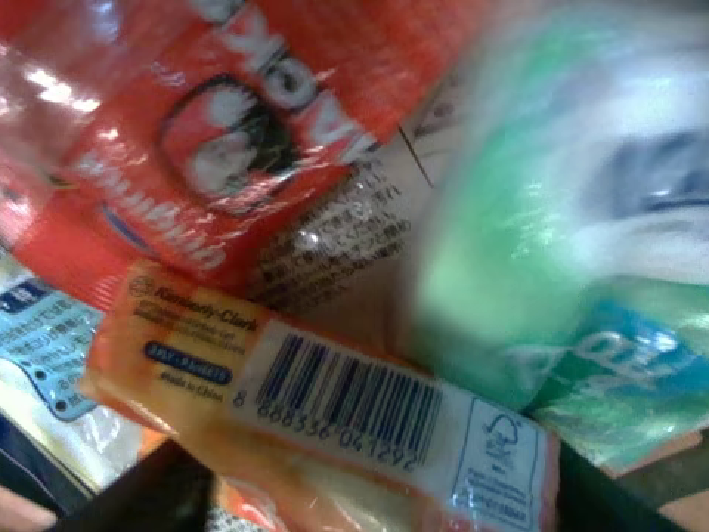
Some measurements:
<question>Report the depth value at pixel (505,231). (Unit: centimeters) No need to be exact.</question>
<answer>Somewhere near 8 cm.</answer>
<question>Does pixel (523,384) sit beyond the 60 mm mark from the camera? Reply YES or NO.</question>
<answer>YES.</answer>
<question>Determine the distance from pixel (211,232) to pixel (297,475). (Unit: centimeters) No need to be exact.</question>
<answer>About 4 cm apart.</answer>
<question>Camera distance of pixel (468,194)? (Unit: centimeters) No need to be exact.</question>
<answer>Looks like 8 cm.</answer>
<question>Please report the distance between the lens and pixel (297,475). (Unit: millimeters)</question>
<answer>69 mm.</answer>
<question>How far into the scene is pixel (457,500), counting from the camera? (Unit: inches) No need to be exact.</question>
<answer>3 in or so.</answer>
